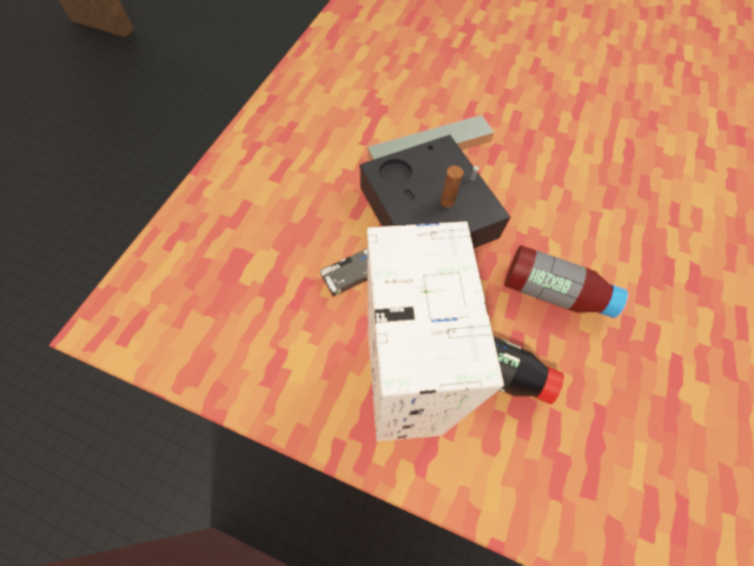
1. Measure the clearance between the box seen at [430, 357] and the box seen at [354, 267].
roughly 6cm
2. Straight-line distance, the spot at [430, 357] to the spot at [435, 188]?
roughly 27cm
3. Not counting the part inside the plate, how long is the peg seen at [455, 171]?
roughly 4cm
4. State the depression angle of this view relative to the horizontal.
roughly 63°
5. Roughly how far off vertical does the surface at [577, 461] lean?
roughly 90°
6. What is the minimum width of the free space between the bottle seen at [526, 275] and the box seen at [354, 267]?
roughly 12cm
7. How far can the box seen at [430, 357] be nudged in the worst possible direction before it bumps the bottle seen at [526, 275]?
roughly 9cm
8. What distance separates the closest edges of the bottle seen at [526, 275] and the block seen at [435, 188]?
roughly 3cm
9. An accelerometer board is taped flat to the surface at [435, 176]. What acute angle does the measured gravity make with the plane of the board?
roughly 90°
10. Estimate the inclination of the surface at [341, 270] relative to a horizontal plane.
roughly 0°
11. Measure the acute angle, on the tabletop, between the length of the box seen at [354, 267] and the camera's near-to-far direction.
roughly 59°
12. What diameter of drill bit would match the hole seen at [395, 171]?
roughly 4cm
